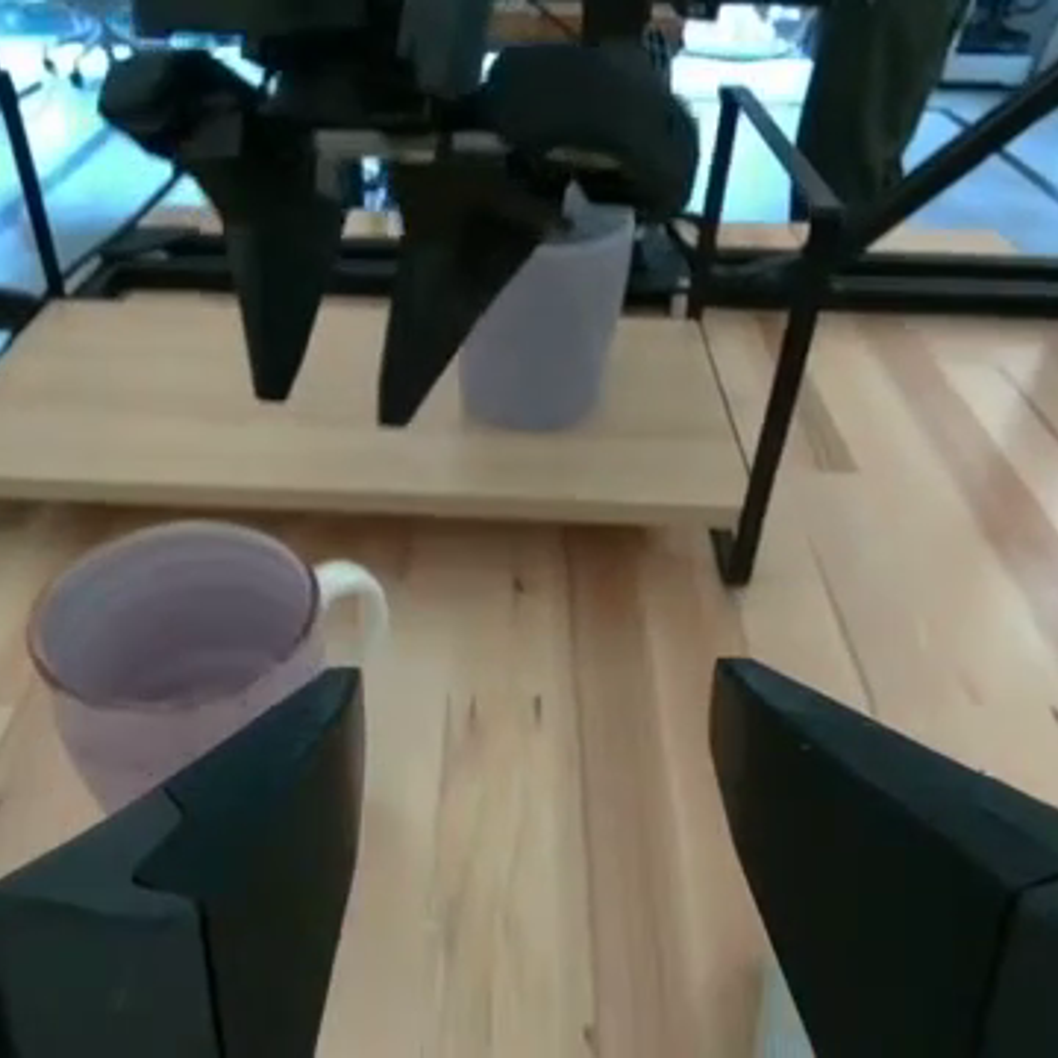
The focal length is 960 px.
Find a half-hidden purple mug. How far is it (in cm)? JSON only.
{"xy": [177, 627], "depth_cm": 32.2}
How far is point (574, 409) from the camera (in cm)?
47.2
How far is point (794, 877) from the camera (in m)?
0.085
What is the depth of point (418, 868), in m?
0.333
